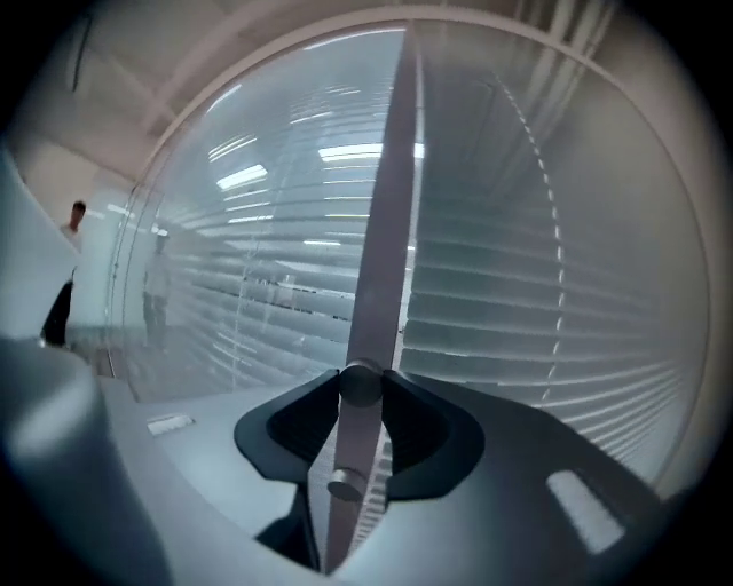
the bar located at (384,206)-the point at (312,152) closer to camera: the bar located at (384,206)
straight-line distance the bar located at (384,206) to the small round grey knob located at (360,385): 11.3 cm
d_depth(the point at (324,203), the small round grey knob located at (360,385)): 9.2 cm
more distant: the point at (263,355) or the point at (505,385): the point at (263,355)
